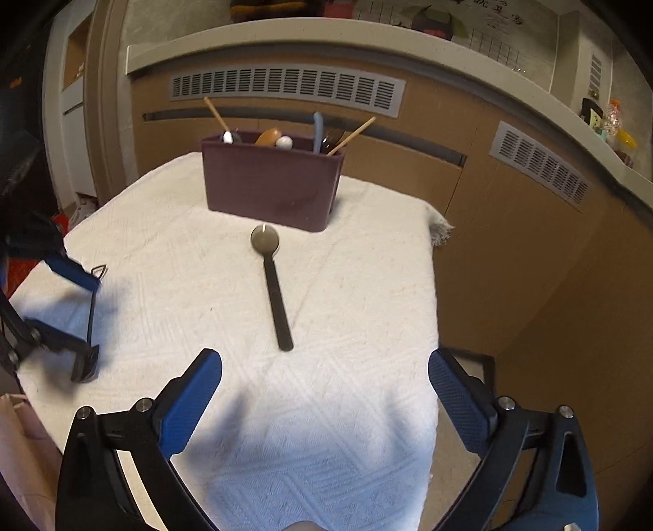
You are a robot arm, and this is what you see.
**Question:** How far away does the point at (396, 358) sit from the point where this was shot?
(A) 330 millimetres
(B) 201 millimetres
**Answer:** B

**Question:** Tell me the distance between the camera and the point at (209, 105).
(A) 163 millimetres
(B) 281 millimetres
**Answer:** B

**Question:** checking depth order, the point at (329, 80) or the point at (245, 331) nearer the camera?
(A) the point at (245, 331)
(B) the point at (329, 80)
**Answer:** A

